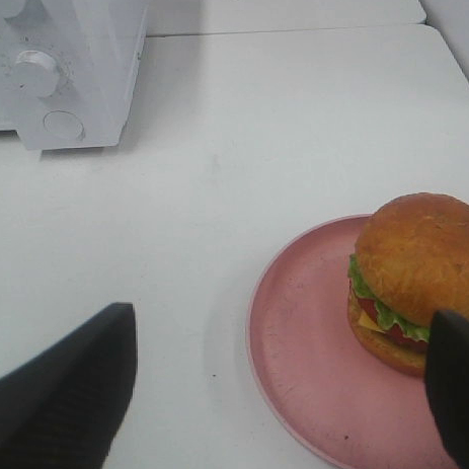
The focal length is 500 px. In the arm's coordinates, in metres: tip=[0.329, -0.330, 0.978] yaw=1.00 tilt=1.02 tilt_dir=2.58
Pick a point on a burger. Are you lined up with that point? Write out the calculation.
Burger: at (430, 282)
Where the gripper would land if it went straight down: below the image
Offset right in the image ~ 0.091 m
Offset up in the image ~ 0.103 m
Image right, in the arm's axes = (cos(yaw), sin(yaw)) = (cos(1.00), sin(1.00)) = (0.540, 0.841)
Image up, in the arm's axes = (-sin(yaw), cos(yaw)) = (-0.841, 0.540)
Move = offset right * image right + offset up * image up = 0.091 * (0.540, 0.841) + 0.103 * (-0.841, 0.540) = (-0.037, 0.132) m
Target = tip + move = (0.329, -0.330) + (-0.037, 0.132) = (0.292, -0.198) m
Distance to move = sqrt((-0.037)**2 + 0.132**2) = 0.137 m
Lined up (within 0.02 m)? 0.137 >= 0.02, so no
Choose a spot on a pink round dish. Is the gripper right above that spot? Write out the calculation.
Pink round dish: at (297, 352)
Where the gripper would land if it went straight down: below the image
Offset right in the image ~ 0.012 m
Offset up in the image ~ 0.094 m
Image right, in the arm's axes = (cos(yaw), sin(yaw)) = (cos(1.00), sin(1.00)) = (0.540, 0.841)
Image up, in the arm's axes = (-sin(yaw), cos(yaw)) = (-0.841, 0.540)
Move = offset right * image right + offset up * image up = 0.012 * (0.540, 0.841) + 0.094 * (-0.841, 0.540) = (-0.073, 0.061) m
Target = tip + move = (0.329, -0.330) + (-0.073, 0.061) = (0.256, -0.269) m
Distance to move = sqrt((-0.073)**2 + 0.061**2) = 0.095 m
Lined up (within 0.02 m)? 0.095 >= 0.02, so no
